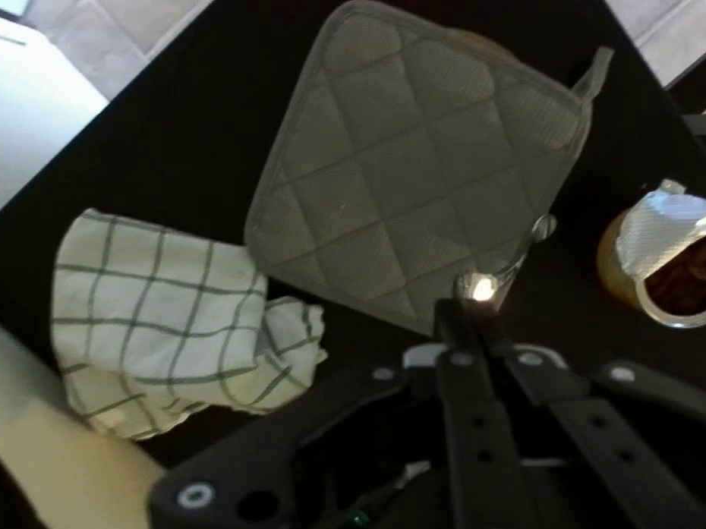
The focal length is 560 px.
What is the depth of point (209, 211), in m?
0.423
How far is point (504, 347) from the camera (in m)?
0.137
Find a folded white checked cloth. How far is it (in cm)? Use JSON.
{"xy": [159, 319], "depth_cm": 39.3}
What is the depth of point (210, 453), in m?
0.095
